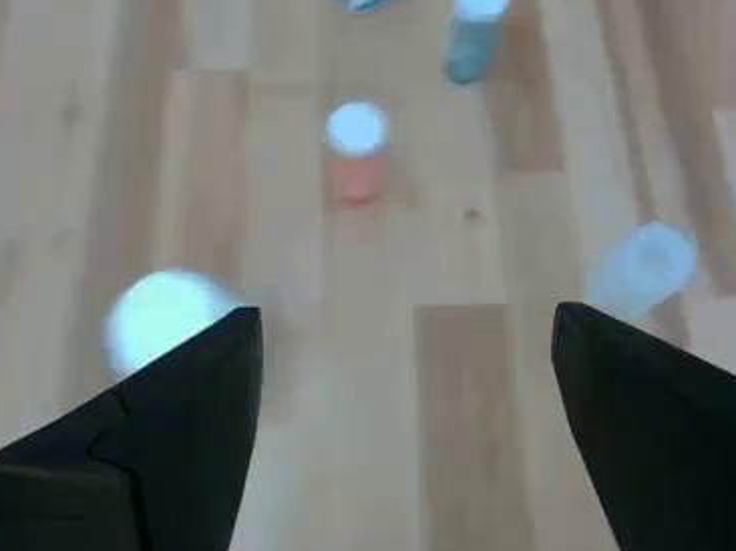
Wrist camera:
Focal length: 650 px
Q1. For the next grasp on the white bottle seen at x=648, y=268, shift left or shift right?
A1. Right

Q2. After a 30 centimetres push forward along its pointing axis, is the end effector still shy of the white bottle seen at x=648, y=268? Reply YES or NO.
A2. NO

Q3. How far is the cap seen at x=356, y=123 in front of your fingers, counting only the direction they point?
A3. 19.8 centimetres

Q4. To get my fingers lined up with the cap seen at x=356, y=123, which way and how far do I move sideways?
A4. 0.7 centimetres left

